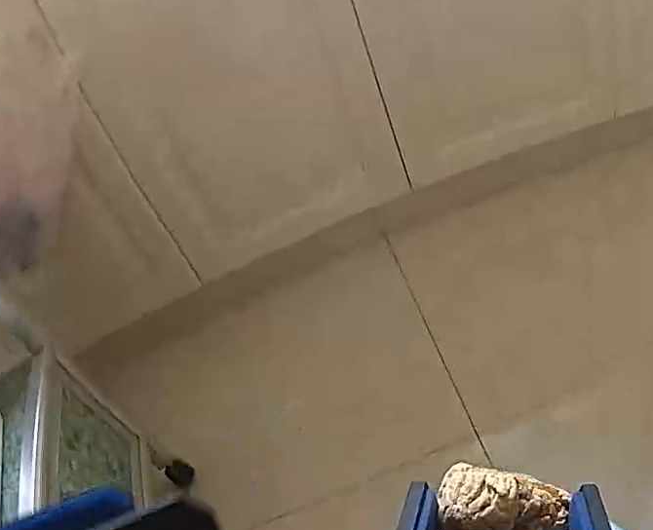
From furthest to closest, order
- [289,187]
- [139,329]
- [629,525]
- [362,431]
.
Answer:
[139,329], [289,187], [362,431], [629,525]

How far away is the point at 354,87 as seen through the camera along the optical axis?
3.156 feet

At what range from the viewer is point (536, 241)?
102.2cm

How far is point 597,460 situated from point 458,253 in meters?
0.476

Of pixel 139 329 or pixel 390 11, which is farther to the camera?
pixel 139 329

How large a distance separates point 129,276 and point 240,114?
368mm

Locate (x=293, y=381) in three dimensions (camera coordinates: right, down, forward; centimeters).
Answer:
(-5.8, 19.2, 100.2)

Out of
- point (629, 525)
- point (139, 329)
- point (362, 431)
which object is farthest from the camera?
point (139, 329)

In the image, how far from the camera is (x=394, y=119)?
101.0 cm

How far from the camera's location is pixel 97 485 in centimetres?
69.8

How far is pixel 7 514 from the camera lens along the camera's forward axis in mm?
560

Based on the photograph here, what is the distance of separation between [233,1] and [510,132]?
553 millimetres

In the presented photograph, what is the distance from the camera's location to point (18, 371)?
0.726 metres

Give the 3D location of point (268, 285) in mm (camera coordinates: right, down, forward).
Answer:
(-114, 39, 1185)

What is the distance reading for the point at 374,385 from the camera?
931mm

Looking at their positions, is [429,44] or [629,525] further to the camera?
[429,44]

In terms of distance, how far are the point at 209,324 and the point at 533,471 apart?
27.91 inches

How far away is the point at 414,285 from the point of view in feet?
3.449

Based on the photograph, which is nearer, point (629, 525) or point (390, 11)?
point (629, 525)

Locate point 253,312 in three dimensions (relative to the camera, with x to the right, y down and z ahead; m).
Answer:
(-0.142, 0.088, 1.169)

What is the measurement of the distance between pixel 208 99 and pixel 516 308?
59.9 cm

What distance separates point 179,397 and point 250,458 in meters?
0.233

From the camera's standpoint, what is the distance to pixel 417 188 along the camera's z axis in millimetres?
1110
